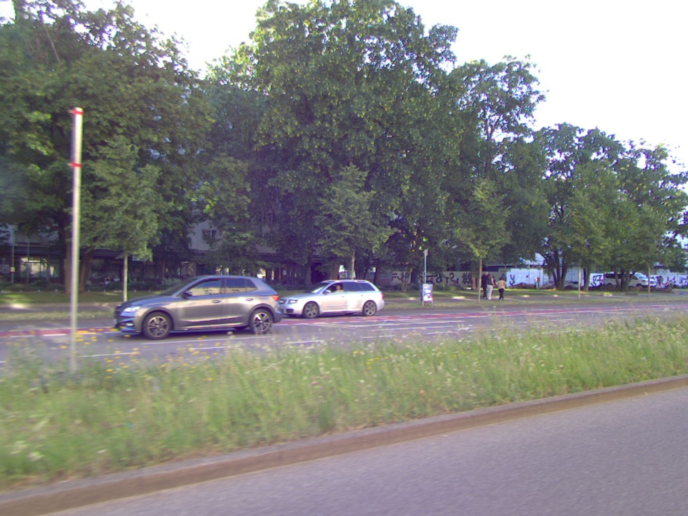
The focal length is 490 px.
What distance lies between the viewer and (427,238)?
3476cm

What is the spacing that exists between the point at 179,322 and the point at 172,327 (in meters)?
0.20

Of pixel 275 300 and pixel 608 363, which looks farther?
pixel 275 300

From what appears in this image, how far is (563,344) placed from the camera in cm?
696

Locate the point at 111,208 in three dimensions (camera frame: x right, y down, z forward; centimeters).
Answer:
(-874, -177, 1810)

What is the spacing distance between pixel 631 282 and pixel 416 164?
114ft

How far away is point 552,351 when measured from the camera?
666 centimetres

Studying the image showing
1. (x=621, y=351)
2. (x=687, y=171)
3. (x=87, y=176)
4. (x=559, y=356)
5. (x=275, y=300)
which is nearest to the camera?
(x=559, y=356)

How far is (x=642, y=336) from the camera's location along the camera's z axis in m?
9.02

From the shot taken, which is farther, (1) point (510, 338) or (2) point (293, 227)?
(2) point (293, 227)

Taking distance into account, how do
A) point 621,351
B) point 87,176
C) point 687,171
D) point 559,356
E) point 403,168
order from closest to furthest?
point 559,356 → point 621,351 → point 87,176 → point 403,168 → point 687,171

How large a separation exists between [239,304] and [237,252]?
17.9m

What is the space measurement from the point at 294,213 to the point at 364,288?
1131cm

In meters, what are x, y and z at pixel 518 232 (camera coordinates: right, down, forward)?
(12.58, -1.76, 36.37)

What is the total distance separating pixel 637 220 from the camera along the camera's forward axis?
131 feet

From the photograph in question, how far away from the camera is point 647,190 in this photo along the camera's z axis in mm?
45452

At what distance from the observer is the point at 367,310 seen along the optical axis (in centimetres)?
2023

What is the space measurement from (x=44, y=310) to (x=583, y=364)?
58.6 ft

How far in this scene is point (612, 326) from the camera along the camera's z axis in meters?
10.00

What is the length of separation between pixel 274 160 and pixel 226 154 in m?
5.89

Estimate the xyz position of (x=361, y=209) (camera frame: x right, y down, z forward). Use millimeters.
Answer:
(808, -2233, 23889)

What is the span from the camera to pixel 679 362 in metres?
7.39

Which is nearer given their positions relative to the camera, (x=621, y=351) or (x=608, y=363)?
(x=608, y=363)
